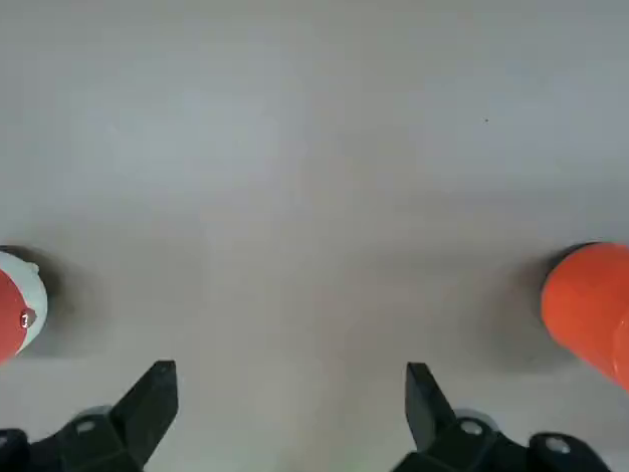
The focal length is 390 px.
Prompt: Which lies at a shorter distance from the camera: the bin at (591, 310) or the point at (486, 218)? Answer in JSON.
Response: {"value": "bin at (591, 310)"}

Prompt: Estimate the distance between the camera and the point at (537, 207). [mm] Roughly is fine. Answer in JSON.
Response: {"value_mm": 599}

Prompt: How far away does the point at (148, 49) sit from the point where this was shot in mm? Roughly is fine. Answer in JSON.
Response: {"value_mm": 575}

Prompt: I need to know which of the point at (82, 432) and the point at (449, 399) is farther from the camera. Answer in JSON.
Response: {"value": "point at (449, 399)"}

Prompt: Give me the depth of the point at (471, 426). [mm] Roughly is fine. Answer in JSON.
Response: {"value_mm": 96}

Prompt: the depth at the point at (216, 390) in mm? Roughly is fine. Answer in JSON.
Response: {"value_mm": 666}

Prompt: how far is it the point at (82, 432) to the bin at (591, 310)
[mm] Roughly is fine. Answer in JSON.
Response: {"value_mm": 583}

